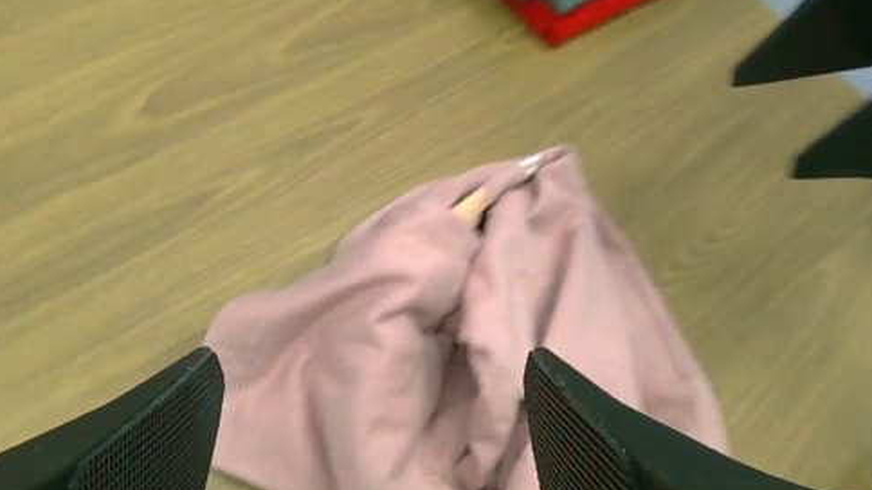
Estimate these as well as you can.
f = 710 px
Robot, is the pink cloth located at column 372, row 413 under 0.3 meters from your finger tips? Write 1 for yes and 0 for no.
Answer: 1
